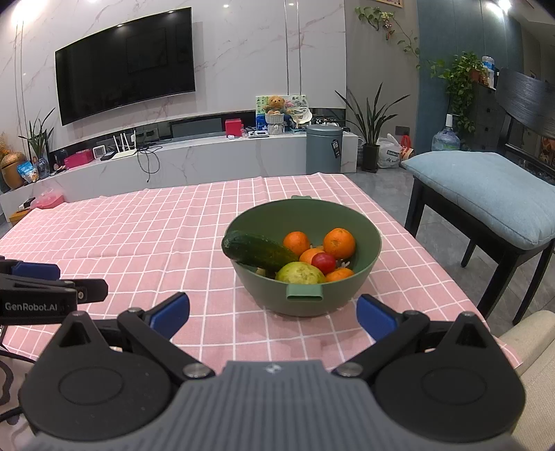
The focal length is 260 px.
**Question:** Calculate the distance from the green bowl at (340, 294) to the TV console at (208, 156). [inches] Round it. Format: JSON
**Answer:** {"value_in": 67}

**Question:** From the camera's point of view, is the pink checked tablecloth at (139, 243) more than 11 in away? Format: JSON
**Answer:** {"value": true}

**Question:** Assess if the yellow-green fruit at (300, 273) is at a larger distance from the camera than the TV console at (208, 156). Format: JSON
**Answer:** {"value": false}

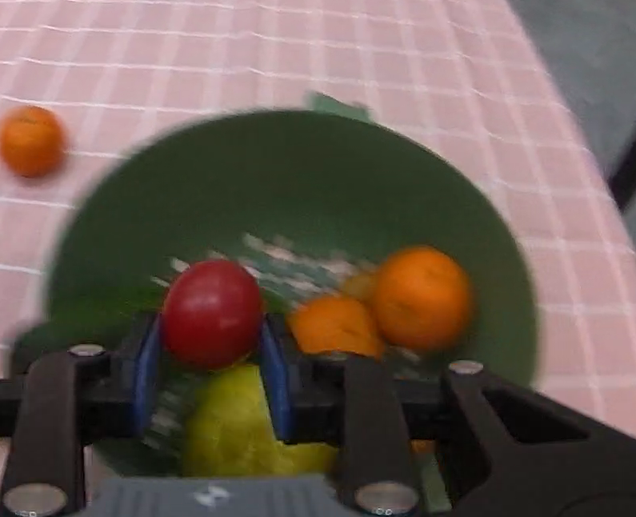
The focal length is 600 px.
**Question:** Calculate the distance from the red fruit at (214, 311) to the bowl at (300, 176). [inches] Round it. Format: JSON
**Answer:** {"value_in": 7}

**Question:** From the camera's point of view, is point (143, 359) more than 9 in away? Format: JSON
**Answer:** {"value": false}

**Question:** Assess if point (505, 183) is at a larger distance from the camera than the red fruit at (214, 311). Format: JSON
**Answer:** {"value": true}

